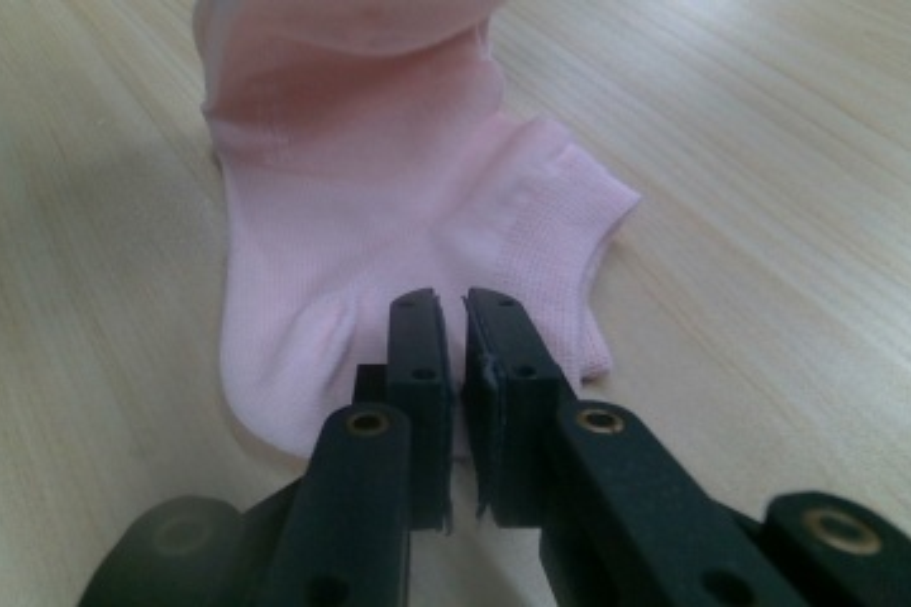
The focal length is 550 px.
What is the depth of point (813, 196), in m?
0.15
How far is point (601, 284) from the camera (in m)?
0.13
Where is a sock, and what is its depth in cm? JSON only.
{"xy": [398, 193], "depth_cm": 13.0}
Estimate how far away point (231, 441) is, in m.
0.11
